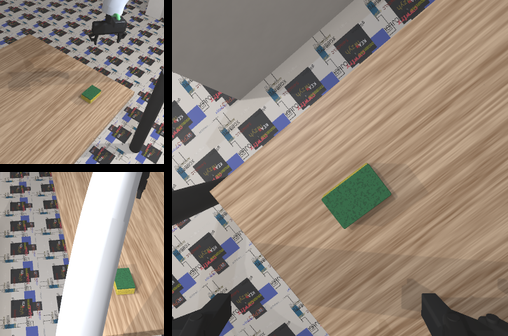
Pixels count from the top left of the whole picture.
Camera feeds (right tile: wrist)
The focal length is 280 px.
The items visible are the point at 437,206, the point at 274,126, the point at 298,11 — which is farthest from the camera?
the point at 274,126

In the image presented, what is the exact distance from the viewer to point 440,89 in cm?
43.0

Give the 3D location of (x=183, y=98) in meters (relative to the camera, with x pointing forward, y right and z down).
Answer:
(1.197, -0.694, -0.307)

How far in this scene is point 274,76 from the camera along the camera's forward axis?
1183 mm

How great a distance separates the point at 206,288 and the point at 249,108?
0.857 metres

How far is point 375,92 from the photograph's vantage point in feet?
1.417

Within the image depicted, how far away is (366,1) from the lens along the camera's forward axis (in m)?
1.153

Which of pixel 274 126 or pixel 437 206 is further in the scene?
pixel 274 126

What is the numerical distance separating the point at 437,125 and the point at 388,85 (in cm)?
9.7

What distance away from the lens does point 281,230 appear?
45.2cm

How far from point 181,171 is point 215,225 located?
0.955ft

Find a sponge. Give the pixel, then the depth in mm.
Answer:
(355, 195), 414 mm

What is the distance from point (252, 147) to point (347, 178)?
35.30 inches

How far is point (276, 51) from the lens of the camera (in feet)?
3.424

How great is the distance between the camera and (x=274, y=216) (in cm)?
45.1

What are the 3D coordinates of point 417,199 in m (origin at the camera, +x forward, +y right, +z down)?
(0.444, 0.122, 0.050)

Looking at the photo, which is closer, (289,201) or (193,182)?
(289,201)

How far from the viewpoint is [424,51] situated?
1.396 ft
